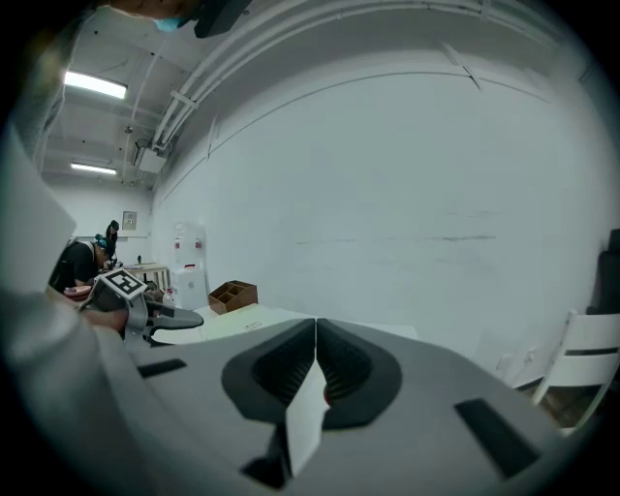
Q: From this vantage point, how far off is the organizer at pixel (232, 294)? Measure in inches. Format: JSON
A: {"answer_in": 21}
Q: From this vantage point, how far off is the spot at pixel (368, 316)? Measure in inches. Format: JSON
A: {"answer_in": 24}
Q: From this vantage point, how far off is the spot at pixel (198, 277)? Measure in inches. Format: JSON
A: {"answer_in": 43}
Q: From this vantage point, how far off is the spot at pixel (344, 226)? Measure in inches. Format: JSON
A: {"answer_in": 26}
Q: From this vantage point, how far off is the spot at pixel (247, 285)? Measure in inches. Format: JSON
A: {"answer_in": 24}
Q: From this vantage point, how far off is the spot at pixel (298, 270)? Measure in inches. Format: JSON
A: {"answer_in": 30}
